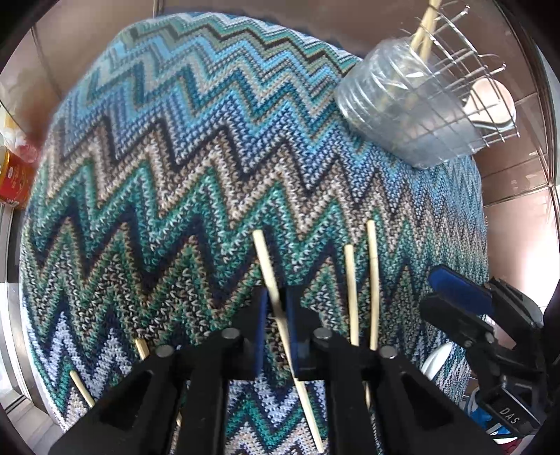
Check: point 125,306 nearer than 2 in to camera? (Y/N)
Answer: N.
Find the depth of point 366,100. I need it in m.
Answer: About 0.133 m.
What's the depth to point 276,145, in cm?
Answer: About 13.6 cm.
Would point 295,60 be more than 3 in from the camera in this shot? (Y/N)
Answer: Y.
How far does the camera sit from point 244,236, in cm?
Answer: About 12.1 cm.
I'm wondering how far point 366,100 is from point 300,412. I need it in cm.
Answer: About 23.9 cm.
